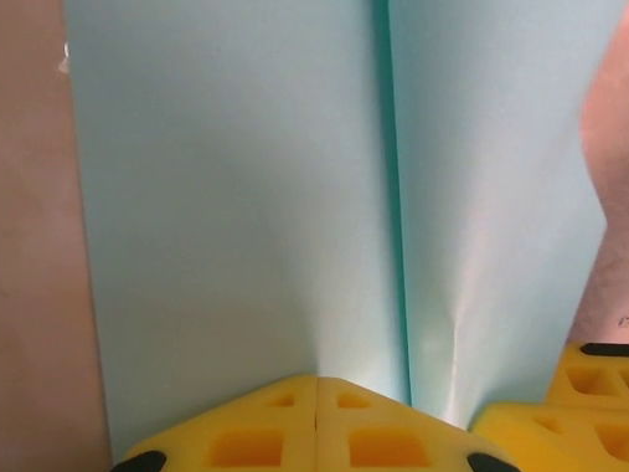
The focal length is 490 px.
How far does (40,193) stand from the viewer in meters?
0.05

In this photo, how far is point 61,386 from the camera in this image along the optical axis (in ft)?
0.21

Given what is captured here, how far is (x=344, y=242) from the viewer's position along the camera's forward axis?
0.08 metres

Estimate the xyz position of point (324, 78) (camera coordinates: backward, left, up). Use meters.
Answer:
(-0.068, -0.001, 0.022)

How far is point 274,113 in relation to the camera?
6.5 centimetres

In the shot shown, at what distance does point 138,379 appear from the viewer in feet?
0.23

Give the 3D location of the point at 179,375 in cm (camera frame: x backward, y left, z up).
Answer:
(-7.3, 2.0, -2.1)

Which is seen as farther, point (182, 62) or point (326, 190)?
point (326, 190)

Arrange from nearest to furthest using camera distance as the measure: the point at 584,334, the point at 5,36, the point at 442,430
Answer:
the point at 5,36 → the point at 442,430 → the point at 584,334

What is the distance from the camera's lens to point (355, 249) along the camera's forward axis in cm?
8.5

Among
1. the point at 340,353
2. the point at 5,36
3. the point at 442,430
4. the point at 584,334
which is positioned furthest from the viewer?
the point at 584,334

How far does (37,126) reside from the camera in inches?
1.96

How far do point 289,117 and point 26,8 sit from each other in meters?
0.03

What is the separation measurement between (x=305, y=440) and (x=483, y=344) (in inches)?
2.20

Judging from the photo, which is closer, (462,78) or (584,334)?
(462,78)

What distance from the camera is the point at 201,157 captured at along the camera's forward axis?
0.202 ft

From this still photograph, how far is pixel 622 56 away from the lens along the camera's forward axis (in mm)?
117

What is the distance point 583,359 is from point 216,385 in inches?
3.27

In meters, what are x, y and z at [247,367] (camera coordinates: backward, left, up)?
(-0.081, 0.011, -0.022)

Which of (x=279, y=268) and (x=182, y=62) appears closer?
(x=182, y=62)

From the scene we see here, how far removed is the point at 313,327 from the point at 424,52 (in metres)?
0.05

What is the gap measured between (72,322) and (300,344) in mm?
39

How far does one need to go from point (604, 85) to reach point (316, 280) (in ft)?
0.30
